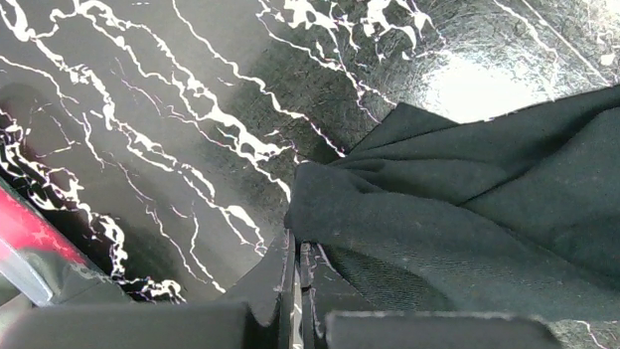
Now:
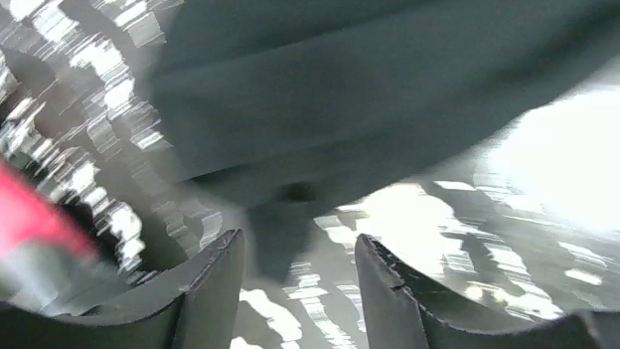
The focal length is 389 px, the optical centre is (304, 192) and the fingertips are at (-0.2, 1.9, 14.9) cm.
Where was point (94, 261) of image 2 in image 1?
[83, 267]
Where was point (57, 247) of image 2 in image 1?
[48, 254]
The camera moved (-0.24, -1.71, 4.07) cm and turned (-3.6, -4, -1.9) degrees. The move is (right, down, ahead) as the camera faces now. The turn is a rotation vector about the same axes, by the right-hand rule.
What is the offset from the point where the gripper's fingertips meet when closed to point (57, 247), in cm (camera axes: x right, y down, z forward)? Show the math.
Match in image 1: (48, 254)
Lens distortion: small
With the camera's turn undone = (48, 254) rotated by (3.6, 4, 1.9) degrees = (85, 219)
Shift in x = 85 − 57 = 28 px
Pixels from centre = 85 − 304 = -219 px
Depth = (focal length × move right − pixels from centre × move ahead) ÷ shift = (389 × (-0.24) − (-219) × 4.07) ÷ 28 = (-93.36 − (-891.33)) ÷ 28 = 797.97 ÷ 28 = 28.5 cm
Right of the camera ≈ -18.4 cm
Down from the camera ≈ 4.0 cm
From the fingertips = (right, down, depth) − fingertips = (-18.4, 4.0, 28.5) − (-0.2, 1.9, 14.9) = (-18.2, 2.1, 13.6) cm
Between the fingers? no
